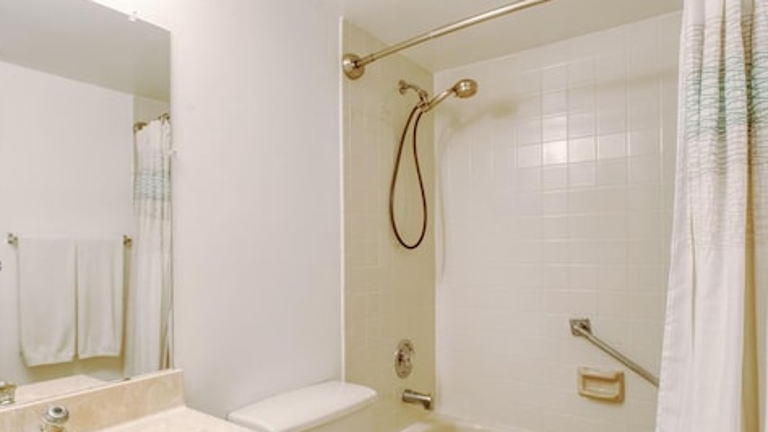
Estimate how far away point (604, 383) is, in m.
2.067
